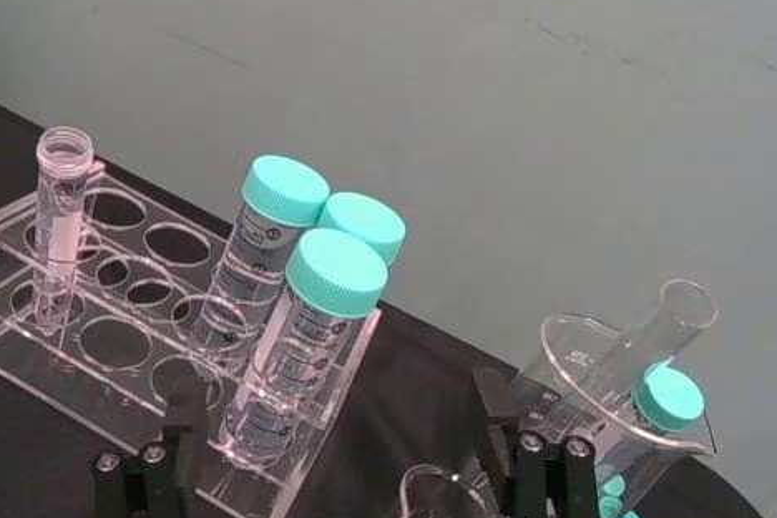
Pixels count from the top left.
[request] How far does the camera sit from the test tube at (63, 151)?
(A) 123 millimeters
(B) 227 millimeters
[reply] B
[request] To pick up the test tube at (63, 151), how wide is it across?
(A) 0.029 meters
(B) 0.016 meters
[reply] B
